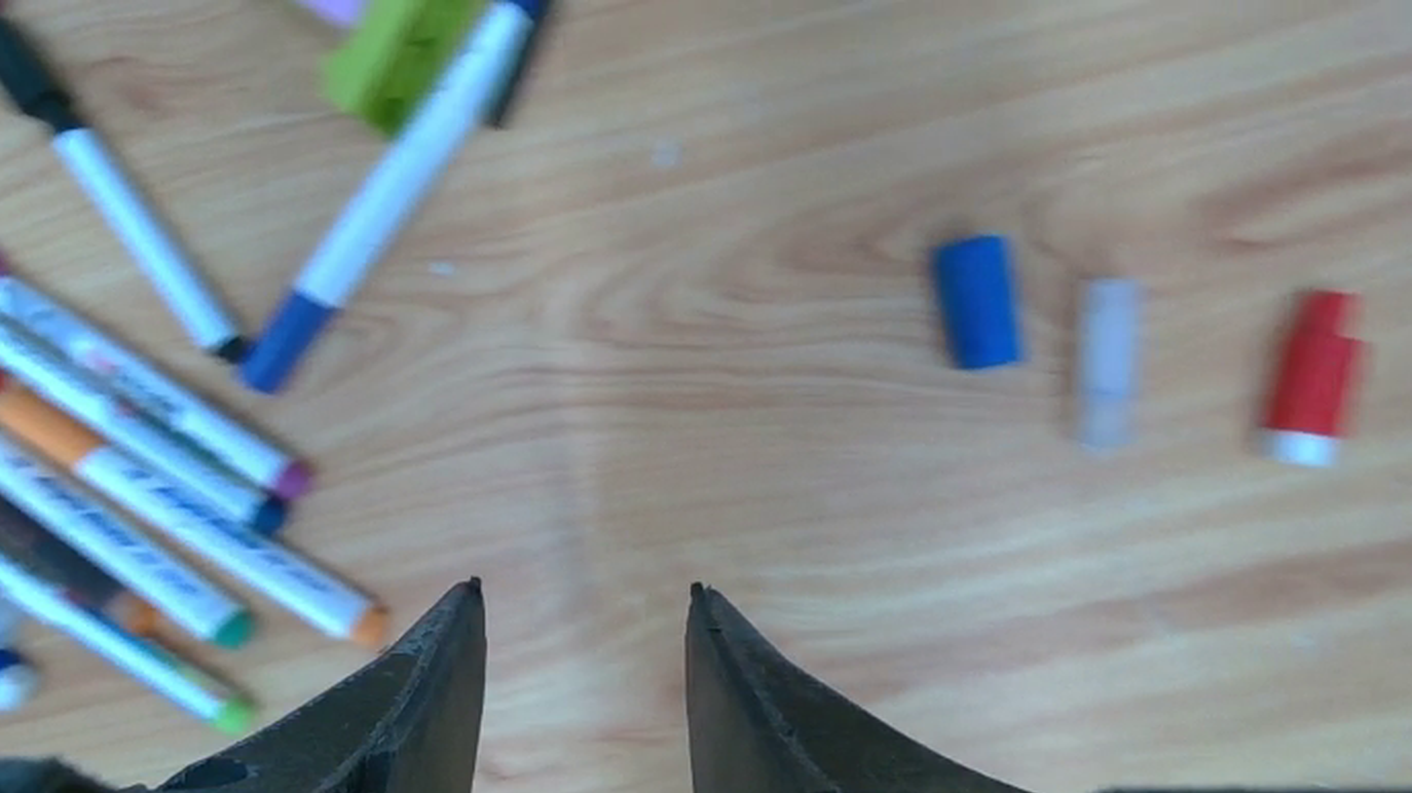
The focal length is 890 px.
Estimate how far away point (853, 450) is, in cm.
23.1
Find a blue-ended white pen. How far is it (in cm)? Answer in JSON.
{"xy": [414, 165], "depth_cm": 22.3}
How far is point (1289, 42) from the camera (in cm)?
20.8
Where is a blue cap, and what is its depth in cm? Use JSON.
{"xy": [969, 261], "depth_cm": 20.9}
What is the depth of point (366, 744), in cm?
8.2
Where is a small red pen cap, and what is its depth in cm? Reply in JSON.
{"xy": [1320, 354], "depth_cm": 20.6}
